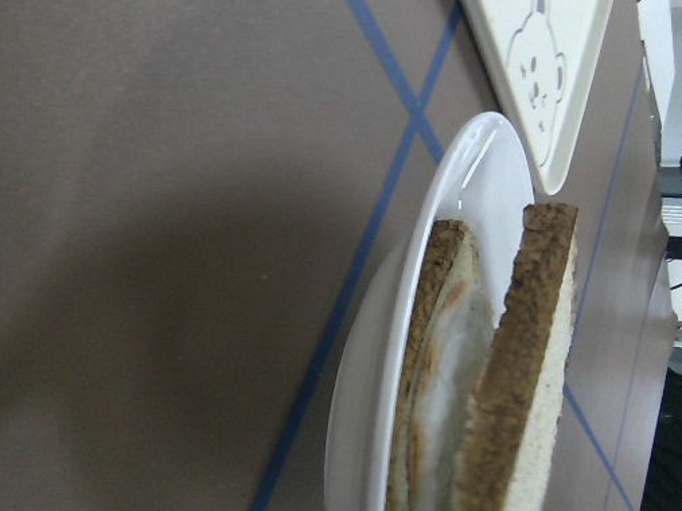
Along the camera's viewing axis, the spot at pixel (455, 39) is 327 millimeters out.
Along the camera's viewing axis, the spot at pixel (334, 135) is 245 millimeters out.
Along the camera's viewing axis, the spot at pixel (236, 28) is 195 millimeters out.
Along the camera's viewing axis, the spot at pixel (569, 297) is 197 millimeters out.
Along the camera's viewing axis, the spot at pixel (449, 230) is 198 millimeters out.
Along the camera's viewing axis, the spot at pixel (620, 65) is 659 millimeters out.
